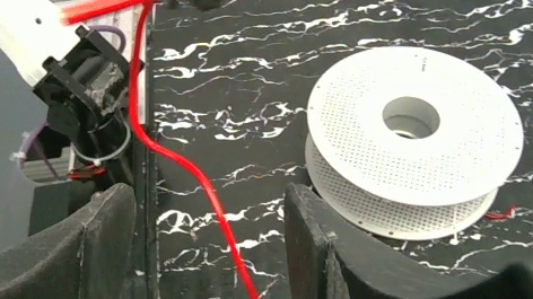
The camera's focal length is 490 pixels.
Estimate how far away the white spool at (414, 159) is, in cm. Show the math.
True span ≈ 20.1 cm
Edges: (414, 49), (414, 239)
Span in the image = 239 - 49 = 190 px
Depth = focal length × true span / span in the image = 490 × 20.1 / 190 = 51.8 cm
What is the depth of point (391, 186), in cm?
42.6
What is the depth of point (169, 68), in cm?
64.7
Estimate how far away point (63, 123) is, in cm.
47.3
